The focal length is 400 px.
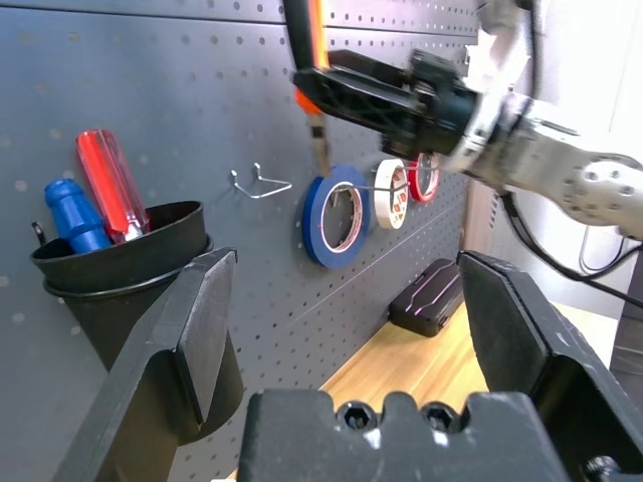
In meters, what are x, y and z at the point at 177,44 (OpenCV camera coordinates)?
(-0.098, -0.136, 0.273)

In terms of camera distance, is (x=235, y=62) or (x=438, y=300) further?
(x=438, y=300)

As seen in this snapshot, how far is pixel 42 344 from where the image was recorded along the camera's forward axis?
243 mm

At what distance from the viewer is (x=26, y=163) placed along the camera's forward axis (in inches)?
8.59

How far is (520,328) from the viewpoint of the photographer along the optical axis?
8.9 cm

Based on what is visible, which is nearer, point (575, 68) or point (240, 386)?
point (240, 386)

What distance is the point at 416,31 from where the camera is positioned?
0.52 meters

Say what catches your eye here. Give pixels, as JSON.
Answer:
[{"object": "blue tape ring", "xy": [336, 216]}, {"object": "bare wire hook", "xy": [259, 183]}]

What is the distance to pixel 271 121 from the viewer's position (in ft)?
1.16

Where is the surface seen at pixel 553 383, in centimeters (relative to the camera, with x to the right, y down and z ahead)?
(4.7, 2.9, 8.0)

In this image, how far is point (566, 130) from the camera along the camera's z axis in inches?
10.54

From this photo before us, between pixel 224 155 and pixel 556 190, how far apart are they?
24.9 centimetres

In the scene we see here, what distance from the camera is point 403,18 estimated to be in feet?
1.60

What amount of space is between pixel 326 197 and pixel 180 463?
0.28 metres

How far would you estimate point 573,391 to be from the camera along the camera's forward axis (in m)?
0.08

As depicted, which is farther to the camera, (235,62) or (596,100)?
(596,100)

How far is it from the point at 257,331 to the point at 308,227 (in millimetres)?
116

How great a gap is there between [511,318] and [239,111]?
0.29 metres
